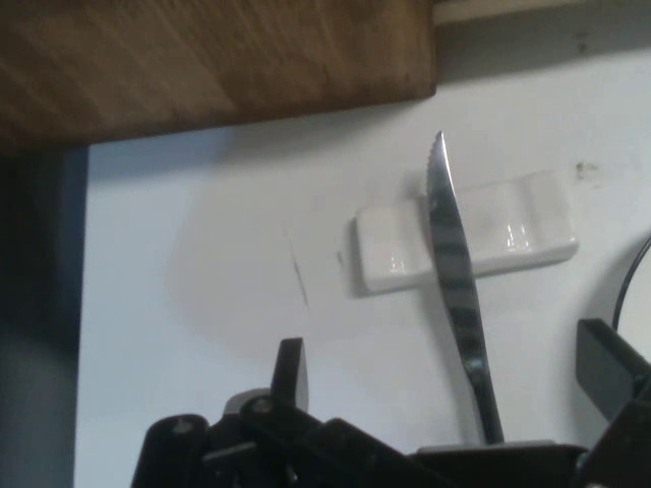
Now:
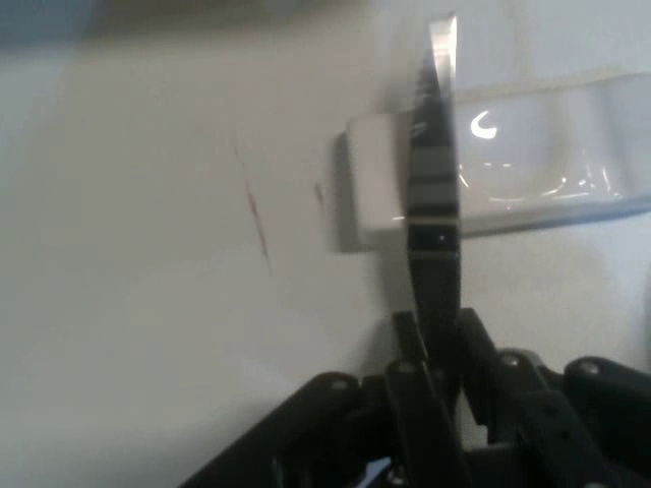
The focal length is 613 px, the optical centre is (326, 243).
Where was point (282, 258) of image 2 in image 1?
[316, 303]
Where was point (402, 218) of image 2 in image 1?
[392, 270]
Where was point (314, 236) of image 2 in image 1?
[338, 287]
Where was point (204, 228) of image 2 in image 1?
[265, 284]
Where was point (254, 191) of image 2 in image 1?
[297, 259]
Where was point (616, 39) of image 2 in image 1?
[537, 147]
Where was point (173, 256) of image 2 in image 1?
[244, 304]
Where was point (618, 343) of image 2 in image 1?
[548, 352]
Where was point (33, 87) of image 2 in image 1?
[153, 198]
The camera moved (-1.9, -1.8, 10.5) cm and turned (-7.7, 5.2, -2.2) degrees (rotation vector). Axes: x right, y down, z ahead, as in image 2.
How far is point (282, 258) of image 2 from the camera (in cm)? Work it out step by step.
Match in image 1: (316, 303)
Lens distortion: small
Without the rotation = (316, 303) rotated by (7.7, -5.2, 2.2) degrees = (259, 219)
Disparity in y = 219 - 258 = -39 px
Pixels from centre = 219 - 243 = -24 px
Depth = (focal length * move down - pixels from centre * move ahead) / disparity = (613 * (-1.8) - (-24) * 10.5) / (-39) = (-1103.4 - (-252)) / (-39) = -851.4 / (-39) = 21.8 cm
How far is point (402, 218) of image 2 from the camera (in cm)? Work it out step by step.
Match in image 1: (392, 270)
Lens distortion: small
Without the rotation = (392, 270) rotated by (7.7, -5.2, 2.2) degrees = (337, 189)
Disparity in x = 337 - 402 = -65 px
Pixels from centre = 337 - 326 = 11 px
Depth = (focal length * move right - pixels from centre * move ahead) / disparity = (613 * (-1.9) - 11 * 10.5) / (-65) = (-1164.7 - 115.5) / (-65) = -1280.2 / (-65) = 19.7 cm
